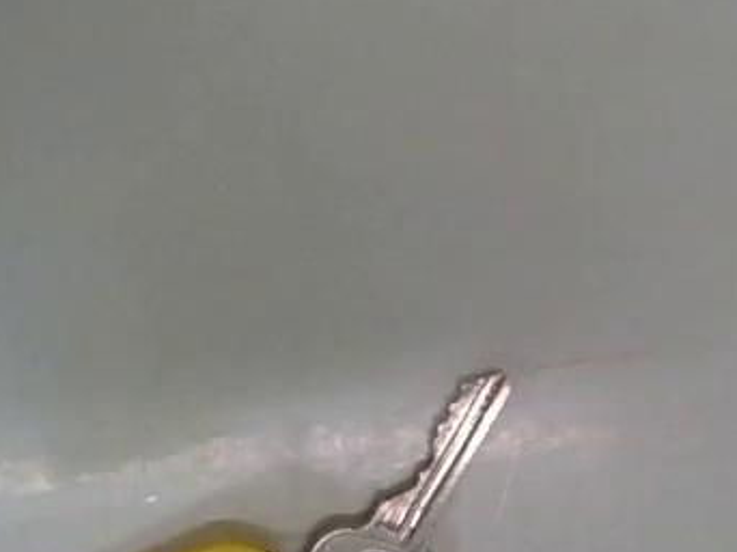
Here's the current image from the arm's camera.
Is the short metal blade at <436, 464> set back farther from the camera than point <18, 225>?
yes
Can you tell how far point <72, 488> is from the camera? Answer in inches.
Maybe 5.0 in.
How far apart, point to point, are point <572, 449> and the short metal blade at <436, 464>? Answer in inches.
Around 1.0 in.
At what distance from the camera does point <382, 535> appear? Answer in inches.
5.5 in from the camera.
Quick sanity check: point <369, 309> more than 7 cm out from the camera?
yes
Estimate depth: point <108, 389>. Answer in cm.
Estimated at 12.4 cm.
